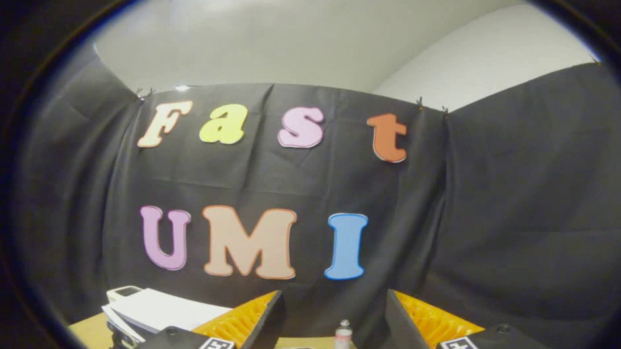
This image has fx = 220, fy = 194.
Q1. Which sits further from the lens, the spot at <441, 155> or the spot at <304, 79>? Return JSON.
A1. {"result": "spot at <304, 79>"}

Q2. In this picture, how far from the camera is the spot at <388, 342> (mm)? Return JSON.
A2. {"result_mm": 637}

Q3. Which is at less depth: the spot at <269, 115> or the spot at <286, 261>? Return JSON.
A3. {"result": "spot at <286, 261>"}

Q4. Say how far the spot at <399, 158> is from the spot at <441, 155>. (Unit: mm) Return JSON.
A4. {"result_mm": 234}

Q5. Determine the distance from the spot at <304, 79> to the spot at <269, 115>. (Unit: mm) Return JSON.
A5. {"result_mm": 1673}

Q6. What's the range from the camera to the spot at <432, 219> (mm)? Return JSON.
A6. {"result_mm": 791}

